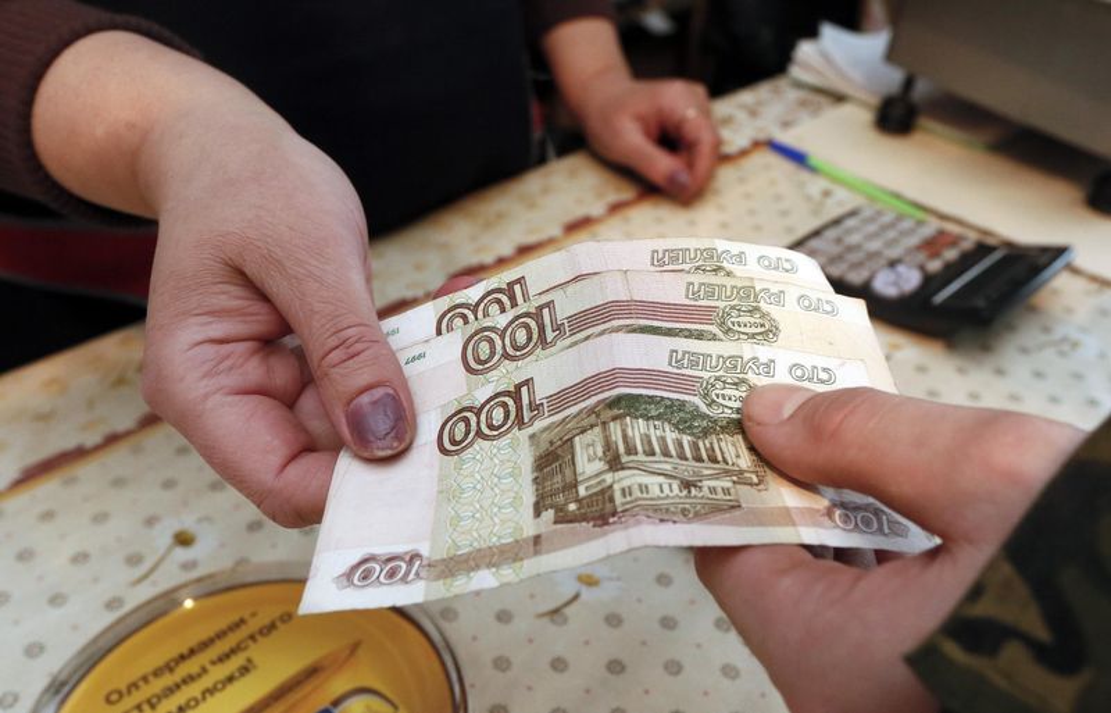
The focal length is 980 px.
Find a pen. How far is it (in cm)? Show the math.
Location: (849, 181)
Endpoints: (768, 143), (926, 217)
Apparent size = sqrt((926 - 768)**2 + (217 - 143)**2) = 174 px
Real size ~ 9.6 cm
Distance from the camera = focal length * real size / apparent size = 980 * 9.6 / 174 = 54.1 cm
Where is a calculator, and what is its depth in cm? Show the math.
Location: (928, 268)
Endpoints: (792, 246), (1058, 271)
Apparent size = sqrt((1058 - 792)**2 + (271 - 246)**2) = 267 px
Real size ~ 12.3 cm
Distance from the camera = focal length * real size / apparent size = 980 * 12.3 / 267 = 45.1 cm
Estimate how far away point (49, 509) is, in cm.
35.4
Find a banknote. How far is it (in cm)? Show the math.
Location: (585, 477)
Endpoints: (324, 527), (868, 382)
Apparent size = sqrt((868 - 324)**2 + (527 - 382)**2) = 563 px
Real size ~ 16.3 cm
Distance from the camera = focal length * real size / apparent size = 980 * 16.3 / 563 = 28.4 cm
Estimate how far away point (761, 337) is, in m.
0.31
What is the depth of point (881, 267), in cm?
45.3
